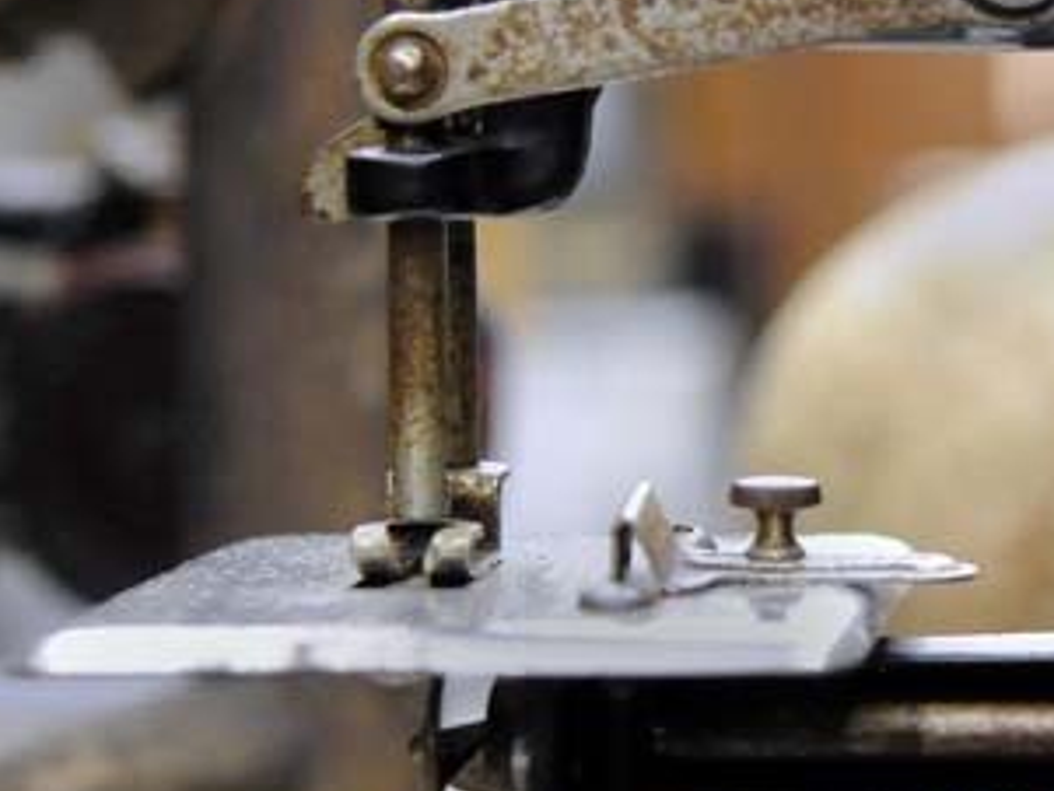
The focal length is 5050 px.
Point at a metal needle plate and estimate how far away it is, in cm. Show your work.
Pixel: (460, 621)
Opposite edges: (54, 635), (880, 621)
Apparent span = sqrt((880 - 54)^2 + (635 - 621)^2) = 826 px
Actual span ≈ 7.5 cm
Distance from the camera = focal length * actual span / apparent span = 5050 * 7.5 / 826 = 45.9 cm
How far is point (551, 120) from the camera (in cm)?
50.8
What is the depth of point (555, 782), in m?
0.48
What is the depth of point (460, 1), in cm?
50.5
